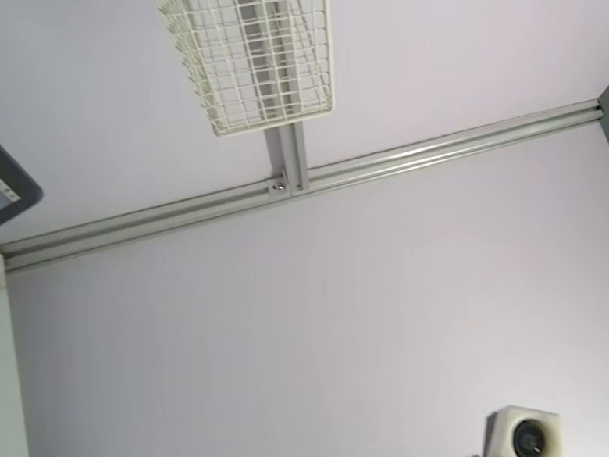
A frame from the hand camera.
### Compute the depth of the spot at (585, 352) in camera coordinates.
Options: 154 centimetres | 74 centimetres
74 centimetres

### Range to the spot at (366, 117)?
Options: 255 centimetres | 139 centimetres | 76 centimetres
76 centimetres

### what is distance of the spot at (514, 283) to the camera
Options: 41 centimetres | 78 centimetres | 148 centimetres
78 centimetres

